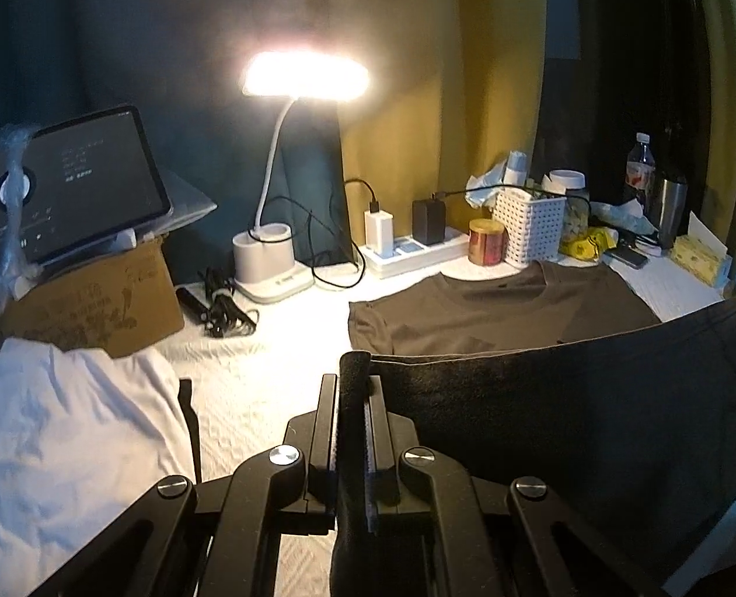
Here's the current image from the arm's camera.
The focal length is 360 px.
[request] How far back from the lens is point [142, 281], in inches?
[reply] Roughly 13.3 inches
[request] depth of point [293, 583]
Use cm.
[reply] Roughly 17.7 centimetres
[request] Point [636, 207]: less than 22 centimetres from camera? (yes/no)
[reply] No
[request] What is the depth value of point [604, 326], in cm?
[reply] Roughly 38.6 centimetres
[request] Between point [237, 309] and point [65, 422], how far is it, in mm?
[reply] Roughly 255 millimetres
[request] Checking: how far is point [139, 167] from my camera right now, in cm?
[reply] Roughly 33.0 centimetres
